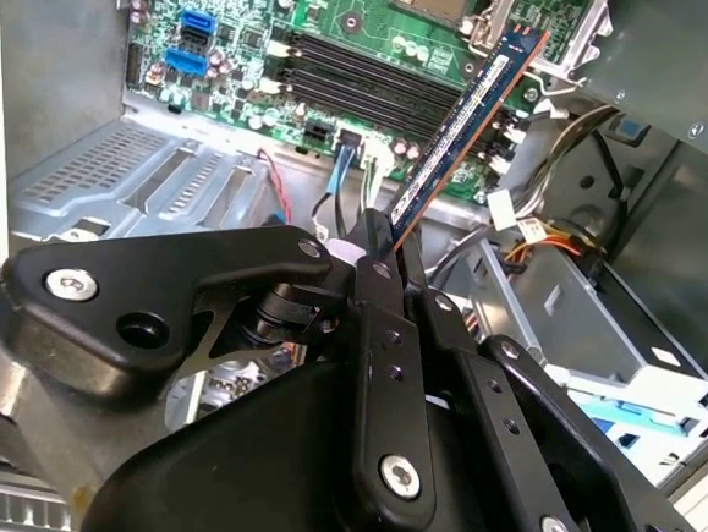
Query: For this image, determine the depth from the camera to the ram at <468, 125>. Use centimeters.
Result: approximately 14.5 centimeters
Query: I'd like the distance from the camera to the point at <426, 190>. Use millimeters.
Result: approximately 152 millimeters
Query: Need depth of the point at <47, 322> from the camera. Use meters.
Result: approximately 0.063 meters
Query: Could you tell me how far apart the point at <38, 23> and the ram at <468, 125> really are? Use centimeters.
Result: approximately 18.4 centimeters
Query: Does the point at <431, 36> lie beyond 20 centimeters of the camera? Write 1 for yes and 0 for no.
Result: 1
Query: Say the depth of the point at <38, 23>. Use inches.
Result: approximately 7.9 inches
